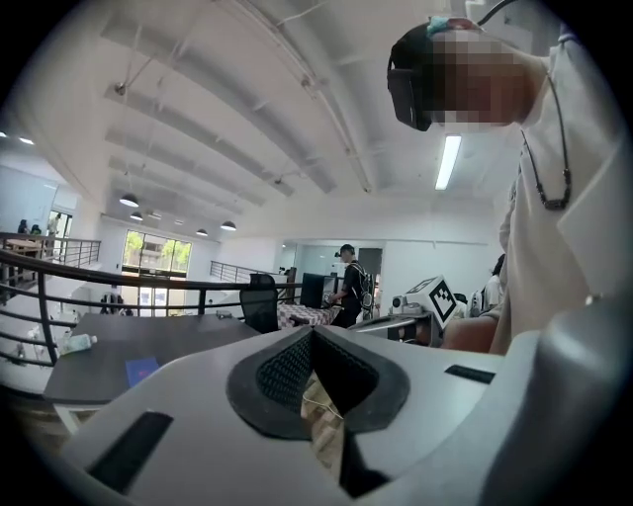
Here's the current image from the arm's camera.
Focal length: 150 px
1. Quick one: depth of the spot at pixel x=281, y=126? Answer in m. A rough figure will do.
1.65
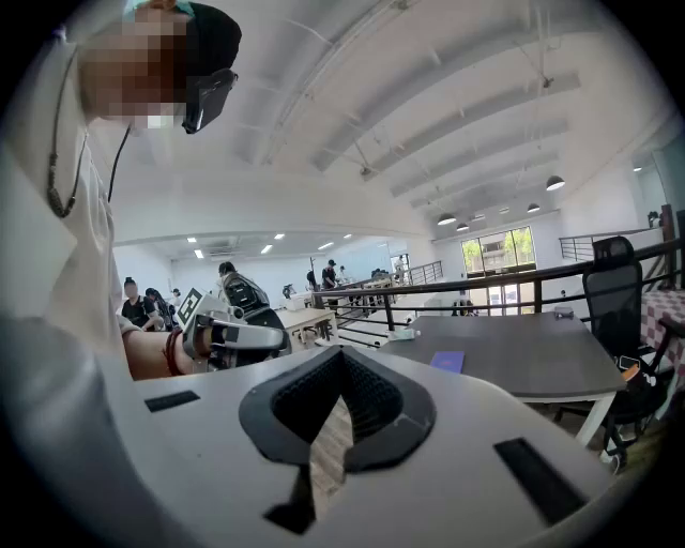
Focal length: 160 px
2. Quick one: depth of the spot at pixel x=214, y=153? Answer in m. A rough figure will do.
1.77
